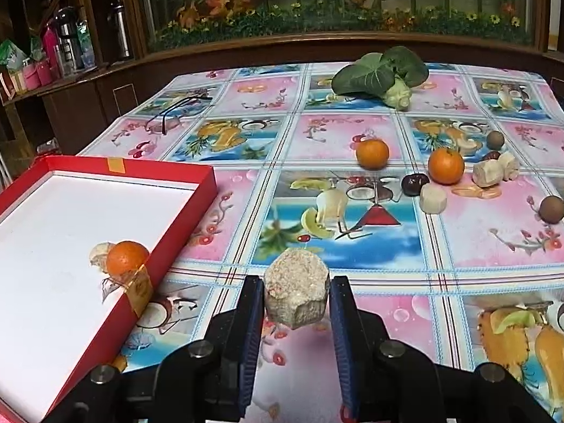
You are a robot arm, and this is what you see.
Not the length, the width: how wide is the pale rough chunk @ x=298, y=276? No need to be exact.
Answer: 2cm
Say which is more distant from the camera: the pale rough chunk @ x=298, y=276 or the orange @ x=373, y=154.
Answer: the orange
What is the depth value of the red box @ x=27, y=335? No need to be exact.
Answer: 17cm
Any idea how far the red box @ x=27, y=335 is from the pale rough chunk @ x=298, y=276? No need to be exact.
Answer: 21cm
